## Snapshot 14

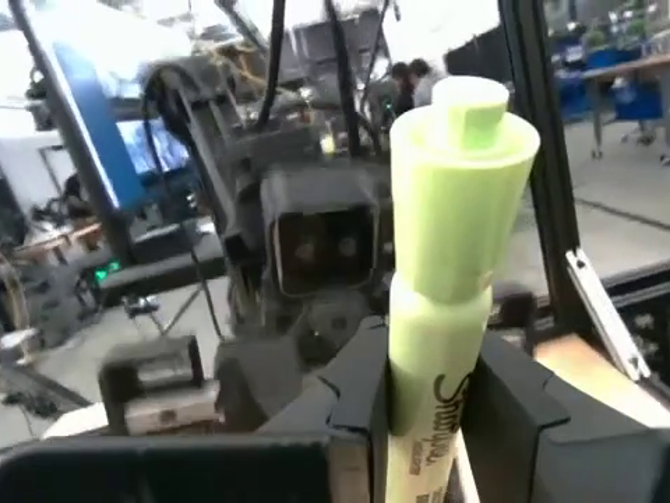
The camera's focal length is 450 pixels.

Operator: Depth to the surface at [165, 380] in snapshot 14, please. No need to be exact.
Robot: Estimated at 0.2 metres.
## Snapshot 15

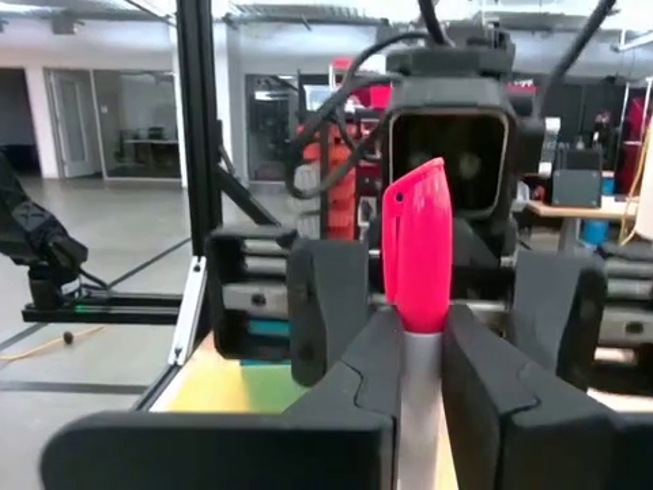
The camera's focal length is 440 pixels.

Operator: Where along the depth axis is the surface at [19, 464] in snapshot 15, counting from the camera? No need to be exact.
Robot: I'd estimate 1.5 metres.
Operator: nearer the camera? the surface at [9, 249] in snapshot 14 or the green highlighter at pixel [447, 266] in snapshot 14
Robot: The green highlighter at pixel [447, 266] in snapshot 14 is nearer.
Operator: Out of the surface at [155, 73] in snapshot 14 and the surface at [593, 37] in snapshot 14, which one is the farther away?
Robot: The more distant is the surface at [593, 37] in snapshot 14.
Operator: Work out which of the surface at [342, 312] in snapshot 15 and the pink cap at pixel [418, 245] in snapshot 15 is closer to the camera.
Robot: The pink cap at pixel [418, 245] in snapshot 15, I think.
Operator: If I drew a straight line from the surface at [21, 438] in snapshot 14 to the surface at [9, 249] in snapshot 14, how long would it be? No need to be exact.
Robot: It's about 2.0 metres.
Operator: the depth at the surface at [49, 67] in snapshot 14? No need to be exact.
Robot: I'd say 0.8 metres.
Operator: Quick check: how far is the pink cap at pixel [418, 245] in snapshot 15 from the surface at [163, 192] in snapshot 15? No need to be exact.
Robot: Roughly 5.8 metres.
